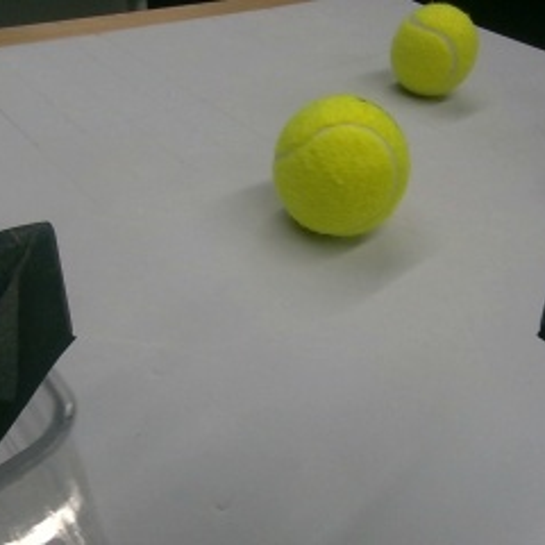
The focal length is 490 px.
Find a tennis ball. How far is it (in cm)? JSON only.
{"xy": [341, 164], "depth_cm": 21.0}
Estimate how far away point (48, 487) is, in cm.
14.3
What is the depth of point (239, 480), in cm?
15.3
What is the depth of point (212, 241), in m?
0.237
